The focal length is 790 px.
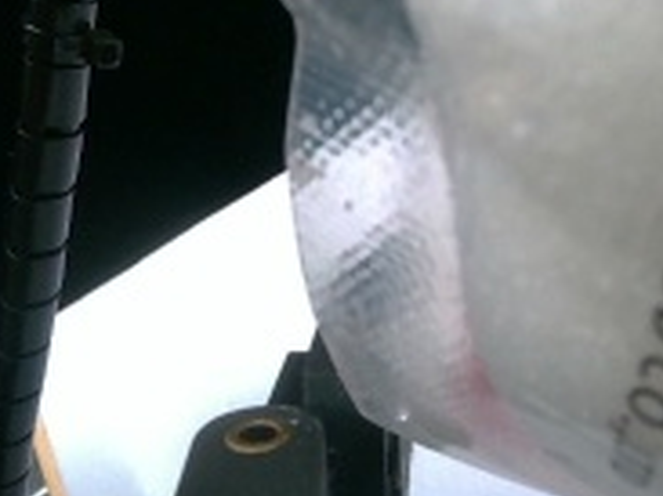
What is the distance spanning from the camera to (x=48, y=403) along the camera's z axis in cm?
36.5

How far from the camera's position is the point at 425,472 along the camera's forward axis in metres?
0.262

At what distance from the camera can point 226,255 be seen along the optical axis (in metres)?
0.385

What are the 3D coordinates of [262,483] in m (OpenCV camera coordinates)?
(-0.006, 0.022, 0.075)

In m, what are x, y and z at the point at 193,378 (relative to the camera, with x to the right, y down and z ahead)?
(-0.056, 0.054, 0.337)

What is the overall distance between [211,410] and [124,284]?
0.343 feet

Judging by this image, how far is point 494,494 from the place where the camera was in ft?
0.806

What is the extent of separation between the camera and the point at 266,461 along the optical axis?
0.257ft

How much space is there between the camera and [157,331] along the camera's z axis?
366mm

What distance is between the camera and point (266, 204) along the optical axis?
400mm

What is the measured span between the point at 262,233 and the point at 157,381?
86 mm

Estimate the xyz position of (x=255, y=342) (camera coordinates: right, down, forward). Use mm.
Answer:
(-30, 40, 337)

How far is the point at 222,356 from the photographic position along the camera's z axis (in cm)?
33.9

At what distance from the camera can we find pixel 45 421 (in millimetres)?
358
